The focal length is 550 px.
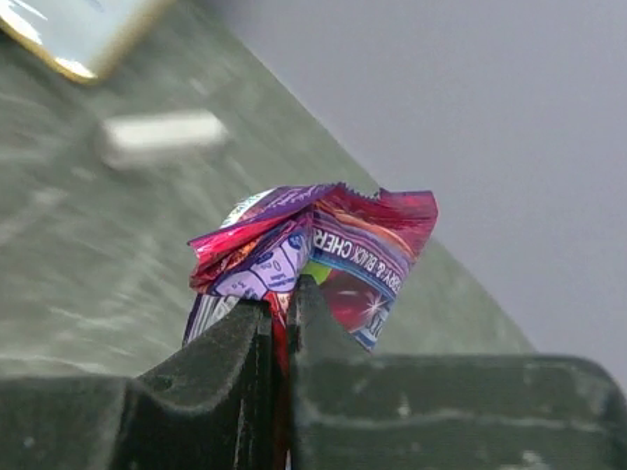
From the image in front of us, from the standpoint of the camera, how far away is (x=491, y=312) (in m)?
0.660

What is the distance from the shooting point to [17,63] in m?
0.457

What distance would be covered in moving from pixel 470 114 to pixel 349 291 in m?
0.416

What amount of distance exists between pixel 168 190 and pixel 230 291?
386mm

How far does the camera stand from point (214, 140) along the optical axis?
49.7 centimetres

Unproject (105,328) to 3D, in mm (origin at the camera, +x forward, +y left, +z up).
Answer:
(420, 159, -71)

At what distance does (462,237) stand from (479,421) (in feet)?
2.030

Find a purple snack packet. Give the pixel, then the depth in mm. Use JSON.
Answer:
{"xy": [321, 249], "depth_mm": 153}

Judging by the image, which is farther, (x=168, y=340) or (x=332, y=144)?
(x=332, y=144)

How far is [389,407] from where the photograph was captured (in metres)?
0.033

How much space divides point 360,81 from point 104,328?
0.342 metres

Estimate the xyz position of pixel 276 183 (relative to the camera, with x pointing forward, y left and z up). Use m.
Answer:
(0.558, 0.038, 0.052)

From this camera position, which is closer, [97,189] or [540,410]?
[540,410]

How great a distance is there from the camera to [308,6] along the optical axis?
1.768ft

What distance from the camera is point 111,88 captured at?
49.7 cm

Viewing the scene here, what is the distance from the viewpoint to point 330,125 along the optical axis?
2.050ft

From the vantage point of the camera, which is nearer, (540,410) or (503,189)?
(540,410)

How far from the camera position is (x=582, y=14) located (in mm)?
417
